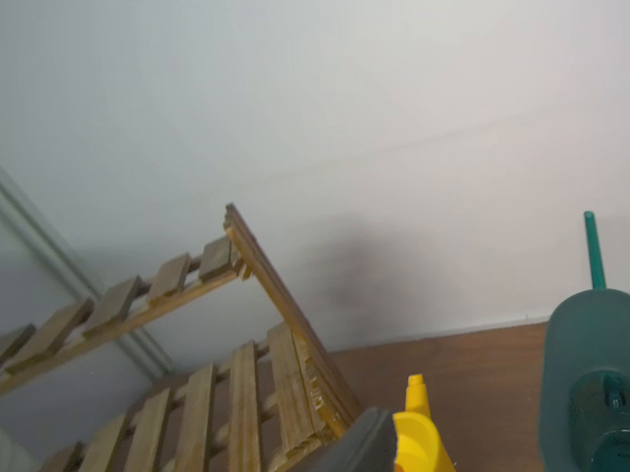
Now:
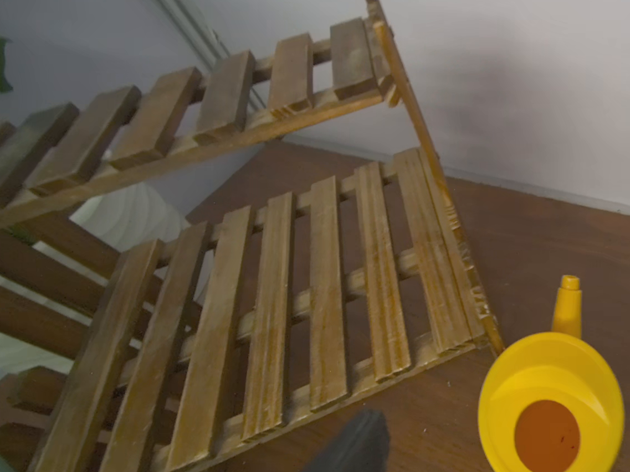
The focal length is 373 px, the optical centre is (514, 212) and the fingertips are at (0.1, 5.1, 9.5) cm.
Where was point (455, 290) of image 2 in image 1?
[305, 405]
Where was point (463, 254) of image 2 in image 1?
[310, 374]
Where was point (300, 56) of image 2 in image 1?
[177, 266]
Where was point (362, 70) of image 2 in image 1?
[222, 261]
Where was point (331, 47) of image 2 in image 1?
[203, 257]
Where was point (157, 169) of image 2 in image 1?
[45, 367]
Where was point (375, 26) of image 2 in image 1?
[228, 231]
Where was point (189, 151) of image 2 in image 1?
[76, 347]
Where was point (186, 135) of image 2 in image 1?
[76, 338]
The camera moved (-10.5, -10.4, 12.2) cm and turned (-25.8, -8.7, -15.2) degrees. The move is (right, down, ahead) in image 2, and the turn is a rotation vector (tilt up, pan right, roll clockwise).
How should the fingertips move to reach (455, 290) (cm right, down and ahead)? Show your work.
In image 1: (305, 405)
Lens distortion: small, but non-square pixels can throw off triangulation
Depth ≈ 26.9 cm
Right of the camera ≈ -4.3 cm
Down from the camera ≈ 5.3 cm
From the fingertips = (right, down, depth) - fingertips = (-4.3, 5.3, 26.9) - (0.1, 5.1, 9.5) = (-4.4, 0.2, 17.4) cm
Between the fingers? no
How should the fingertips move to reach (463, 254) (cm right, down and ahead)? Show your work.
In image 1: (310, 374)
Lens distortion: small, but non-square pixels can throw off triangulation
Depth ≈ 26.6 cm
Right of the camera ≈ -3.7 cm
Down from the camera ≈ 2.8 cm
From the fingertips = (right, down, depth) - fingertips = (-3.7, 2.8, 26.6) - (0.1, 5.1, 9.5) = (-3.8, -2.3, 17.1) cm
Between the fingers? no
